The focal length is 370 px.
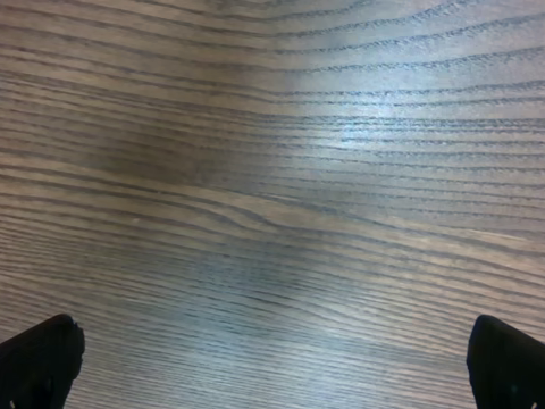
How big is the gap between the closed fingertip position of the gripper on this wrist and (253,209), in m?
0.101

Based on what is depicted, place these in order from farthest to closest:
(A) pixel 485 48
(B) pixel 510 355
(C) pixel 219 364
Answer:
(C) pixel 219 364, (A) pixel 485 48, (B) pixel 510 355

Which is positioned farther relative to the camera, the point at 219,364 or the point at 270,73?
the point at 219,364

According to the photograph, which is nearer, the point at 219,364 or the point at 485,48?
the point at 485,48

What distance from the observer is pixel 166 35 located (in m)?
0.173

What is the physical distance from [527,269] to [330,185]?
11.3 cm

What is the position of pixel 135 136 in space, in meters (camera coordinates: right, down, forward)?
(-0.069, -0.034, 0.185)

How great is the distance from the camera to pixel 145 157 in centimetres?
18.7

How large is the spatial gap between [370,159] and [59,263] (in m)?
0.177

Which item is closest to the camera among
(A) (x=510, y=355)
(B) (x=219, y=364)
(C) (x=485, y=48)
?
(A) (x=510, y=355)

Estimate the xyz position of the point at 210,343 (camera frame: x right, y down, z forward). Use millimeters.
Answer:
(-36, 80, 210)

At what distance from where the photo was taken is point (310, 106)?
7.01 inches

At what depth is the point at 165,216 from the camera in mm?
194

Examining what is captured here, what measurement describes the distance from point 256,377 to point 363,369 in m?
0.063

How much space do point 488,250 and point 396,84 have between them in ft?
0.322

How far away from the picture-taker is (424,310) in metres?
0.200

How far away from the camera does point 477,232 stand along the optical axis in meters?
0.189

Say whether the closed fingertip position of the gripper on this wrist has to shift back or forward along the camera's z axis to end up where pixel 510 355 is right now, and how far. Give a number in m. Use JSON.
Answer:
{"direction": "back", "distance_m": 0.022}

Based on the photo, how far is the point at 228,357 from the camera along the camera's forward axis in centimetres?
21.2

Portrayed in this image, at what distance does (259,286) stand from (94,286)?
0.304 ft

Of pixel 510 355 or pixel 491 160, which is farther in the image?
pixel 491 160

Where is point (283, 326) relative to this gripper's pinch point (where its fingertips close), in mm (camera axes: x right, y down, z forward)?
(8, 34, 111)

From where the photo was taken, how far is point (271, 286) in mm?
201

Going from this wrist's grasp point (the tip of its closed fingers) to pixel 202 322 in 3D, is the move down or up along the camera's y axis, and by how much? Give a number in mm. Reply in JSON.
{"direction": "down", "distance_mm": 32}

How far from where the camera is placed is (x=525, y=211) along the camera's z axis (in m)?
0.186

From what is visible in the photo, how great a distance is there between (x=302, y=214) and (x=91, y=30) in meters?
0.136

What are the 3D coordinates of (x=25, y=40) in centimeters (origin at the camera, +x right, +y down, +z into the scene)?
(-12.0, -8.0, 17.6)
